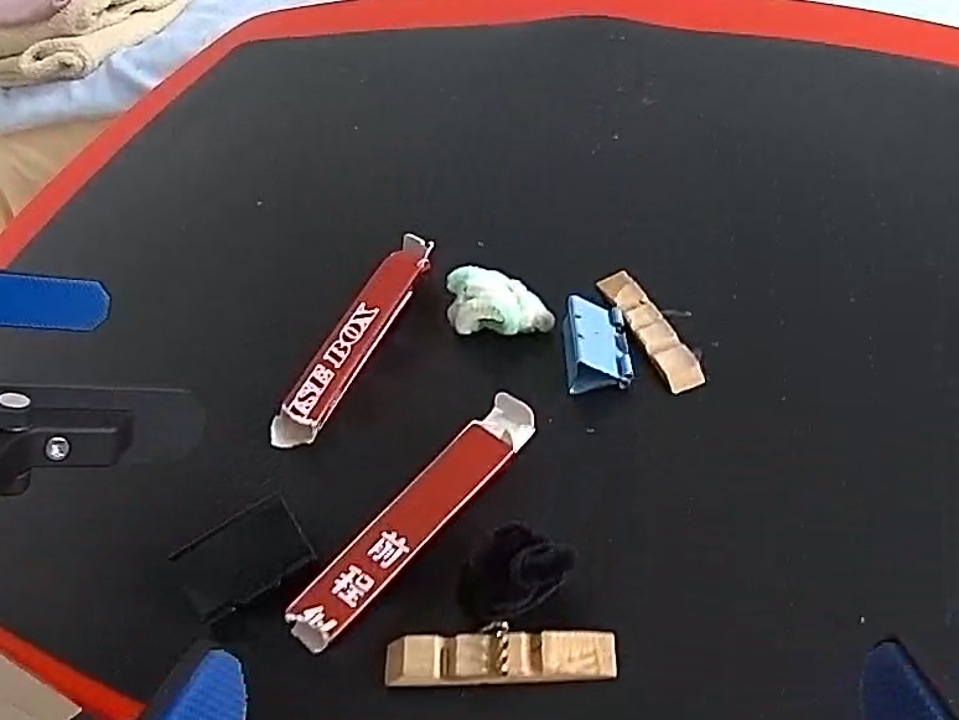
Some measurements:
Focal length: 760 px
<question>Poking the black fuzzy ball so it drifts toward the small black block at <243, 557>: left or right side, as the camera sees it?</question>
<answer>right</answer>
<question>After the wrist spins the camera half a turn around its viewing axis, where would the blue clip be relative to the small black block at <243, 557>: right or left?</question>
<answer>left</answer>
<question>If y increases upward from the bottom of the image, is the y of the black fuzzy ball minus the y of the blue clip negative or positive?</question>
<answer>negative</answer>
